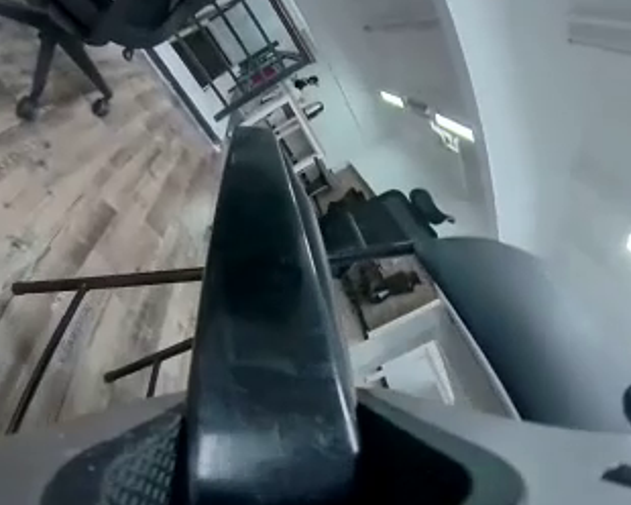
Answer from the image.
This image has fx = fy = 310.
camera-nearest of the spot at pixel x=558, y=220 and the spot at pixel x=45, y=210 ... spot at pixel x=45, y=210
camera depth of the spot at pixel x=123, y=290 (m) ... 0.8
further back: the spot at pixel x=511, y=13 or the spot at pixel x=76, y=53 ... spot at pixel x=511, y=13
